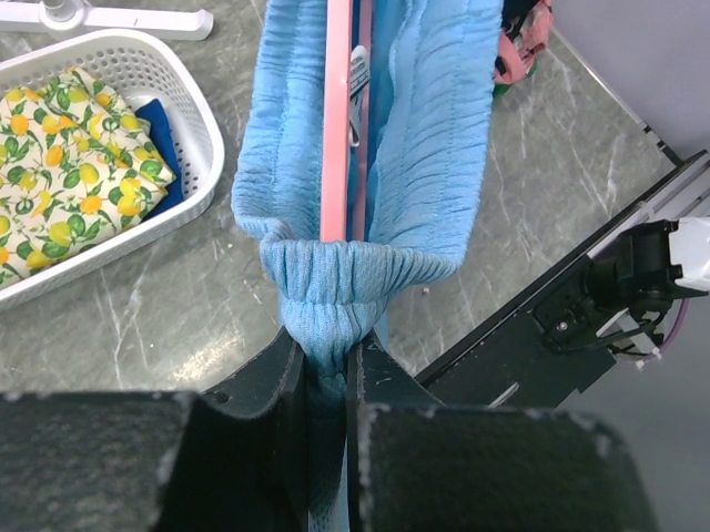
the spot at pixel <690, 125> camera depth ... 635mm
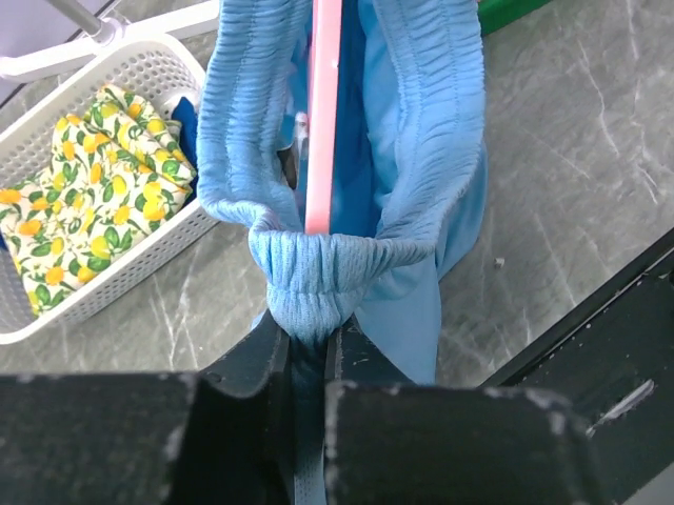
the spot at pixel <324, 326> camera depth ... 105mm
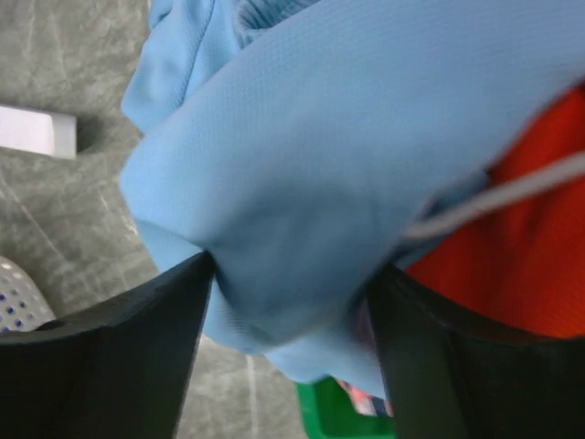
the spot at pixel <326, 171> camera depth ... 120mm
